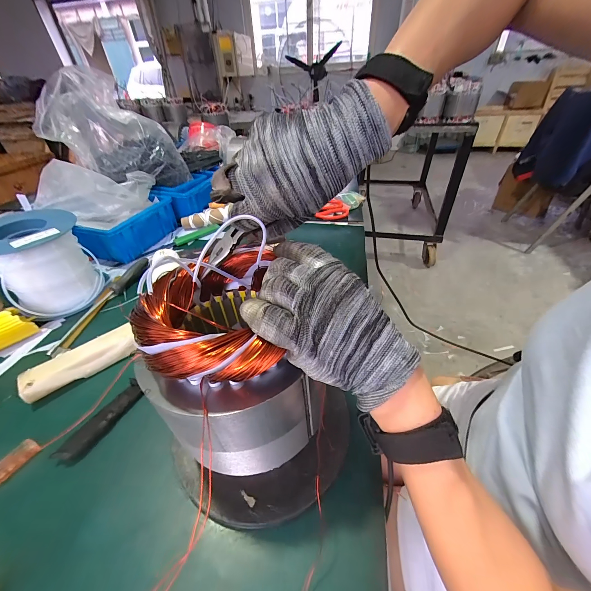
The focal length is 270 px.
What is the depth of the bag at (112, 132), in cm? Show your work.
Opposite edges: (45, 82), (188, 181)
Actual span ≈ 40.2 cm
Span in the image = √((188 - 45)² + (181 - 82)²) = 174 px
Distance = focal length · actual span / span in the image = 270 · 40.2 / 174 = 62.4 cm
